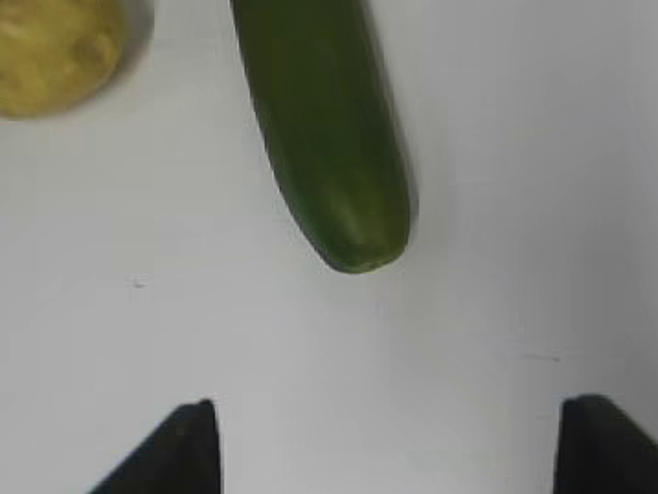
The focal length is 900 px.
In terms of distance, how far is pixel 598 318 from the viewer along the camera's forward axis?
12.90 inches

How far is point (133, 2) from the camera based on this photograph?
0.387 m

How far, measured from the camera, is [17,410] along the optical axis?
349 mm

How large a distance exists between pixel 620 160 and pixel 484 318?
81 mm

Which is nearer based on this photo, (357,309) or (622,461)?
(622,461)

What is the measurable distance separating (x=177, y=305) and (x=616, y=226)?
0.170m

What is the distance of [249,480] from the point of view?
332 mm

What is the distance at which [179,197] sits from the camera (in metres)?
0.363

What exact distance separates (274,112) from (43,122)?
10.6cm

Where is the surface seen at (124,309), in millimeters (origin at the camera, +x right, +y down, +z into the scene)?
(-79, 24, 354)

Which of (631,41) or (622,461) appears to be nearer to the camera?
(622,461)

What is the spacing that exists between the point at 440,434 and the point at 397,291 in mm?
56

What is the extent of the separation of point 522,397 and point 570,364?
2.1 centimetres

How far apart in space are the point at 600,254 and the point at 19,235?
226 millimetres

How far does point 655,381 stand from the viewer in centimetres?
31.9

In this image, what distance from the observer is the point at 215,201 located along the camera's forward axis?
36.0 cm

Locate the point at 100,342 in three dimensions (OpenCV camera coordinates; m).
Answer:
(-0.087, 0.037, 0.352)

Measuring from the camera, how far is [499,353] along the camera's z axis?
1.083 feet

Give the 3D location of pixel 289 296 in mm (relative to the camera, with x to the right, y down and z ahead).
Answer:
(-15, 19, 347)

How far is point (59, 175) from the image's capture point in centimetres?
37.1
